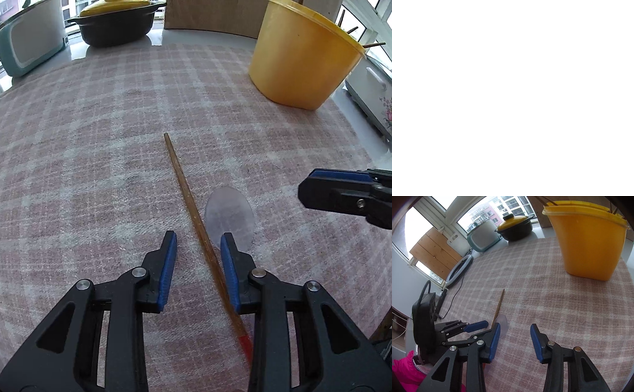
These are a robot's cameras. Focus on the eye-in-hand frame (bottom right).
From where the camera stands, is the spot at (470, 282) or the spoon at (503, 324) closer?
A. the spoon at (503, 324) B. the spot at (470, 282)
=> A
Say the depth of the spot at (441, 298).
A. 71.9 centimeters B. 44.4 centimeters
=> B
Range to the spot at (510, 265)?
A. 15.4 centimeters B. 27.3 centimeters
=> B
